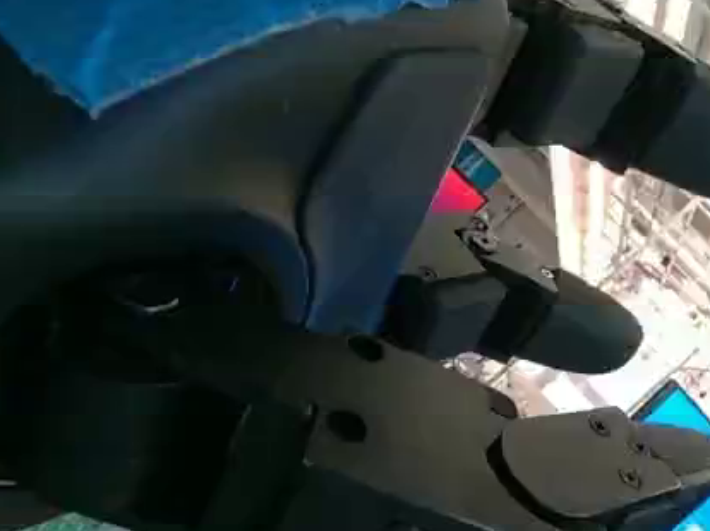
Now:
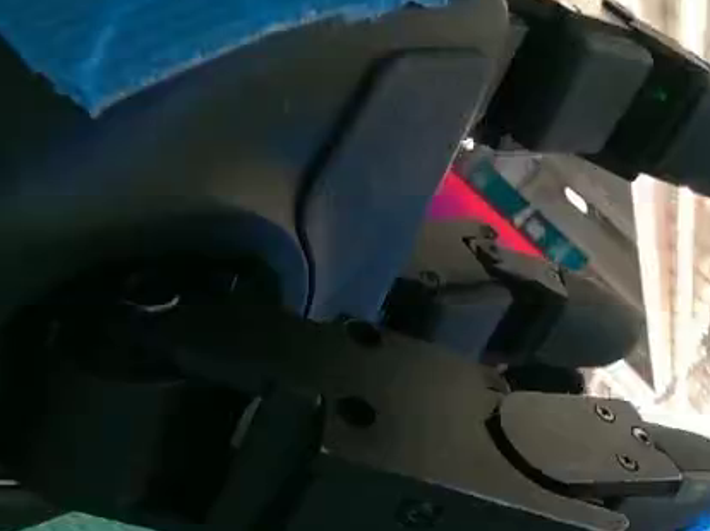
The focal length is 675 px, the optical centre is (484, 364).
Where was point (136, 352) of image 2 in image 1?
on the gripper
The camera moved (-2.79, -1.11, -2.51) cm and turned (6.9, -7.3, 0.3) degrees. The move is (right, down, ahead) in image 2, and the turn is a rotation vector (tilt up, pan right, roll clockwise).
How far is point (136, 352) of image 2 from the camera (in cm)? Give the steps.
Same point in image 1: it moves with the camera, so can't triangulate
Depth by eye ≈ 5.6 cm
